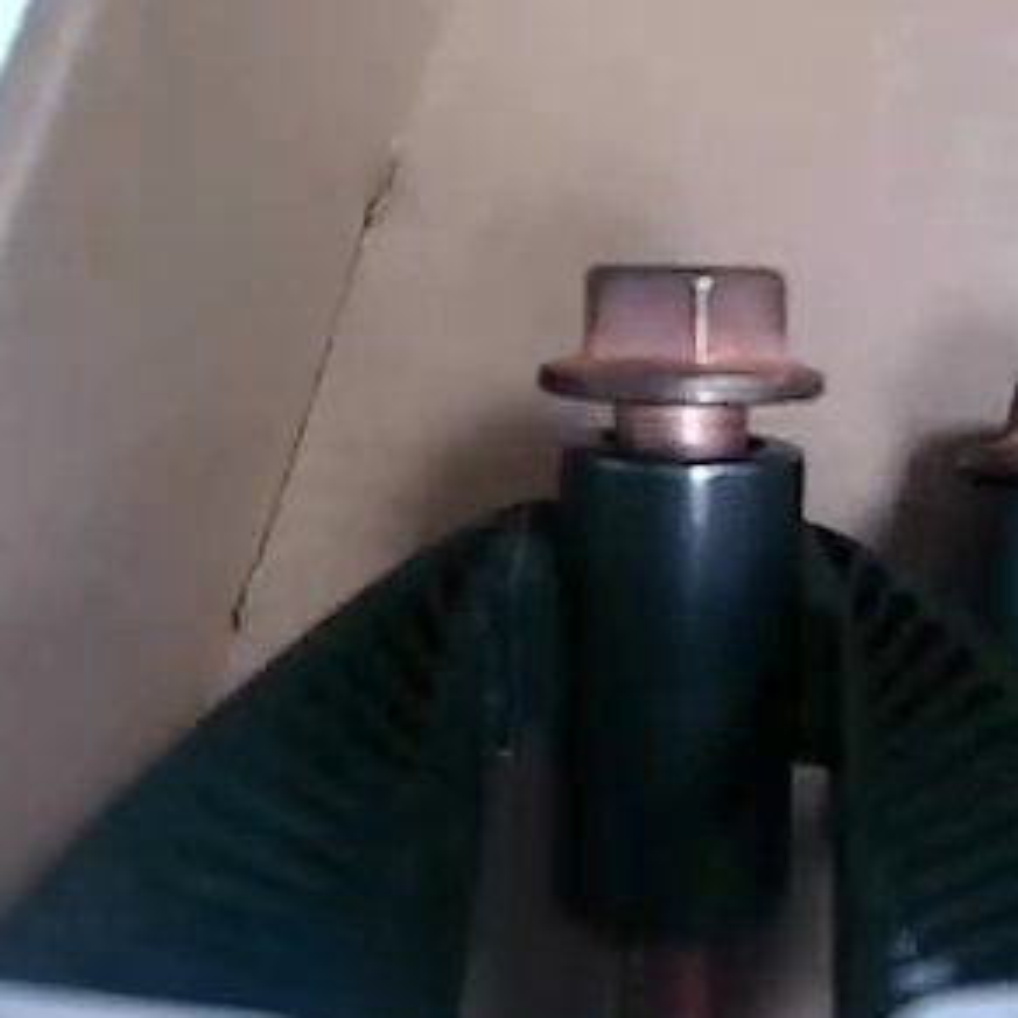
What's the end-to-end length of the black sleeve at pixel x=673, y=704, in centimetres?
3.6 centimetres.
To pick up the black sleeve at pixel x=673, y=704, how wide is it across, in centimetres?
1.9 centimetres.
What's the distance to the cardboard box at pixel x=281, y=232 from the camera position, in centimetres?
14.8 centimetres.
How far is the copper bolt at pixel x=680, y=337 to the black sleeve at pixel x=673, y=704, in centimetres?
2.8 centimetres.
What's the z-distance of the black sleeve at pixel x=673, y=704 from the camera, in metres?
0.121 metres.
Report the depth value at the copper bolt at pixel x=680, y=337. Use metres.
0.124 metres.
